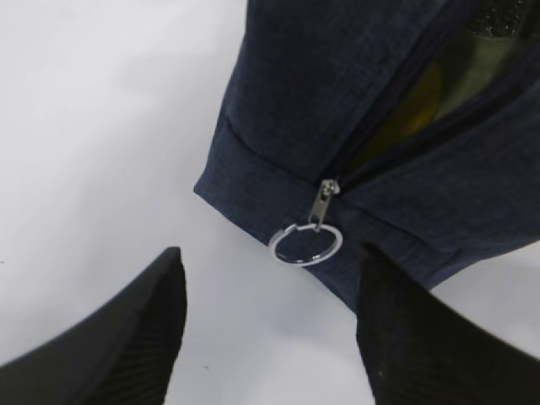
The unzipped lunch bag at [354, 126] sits 0.052 m from the gripper's fingertips.
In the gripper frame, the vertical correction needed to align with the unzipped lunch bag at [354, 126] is 0.037 m up.
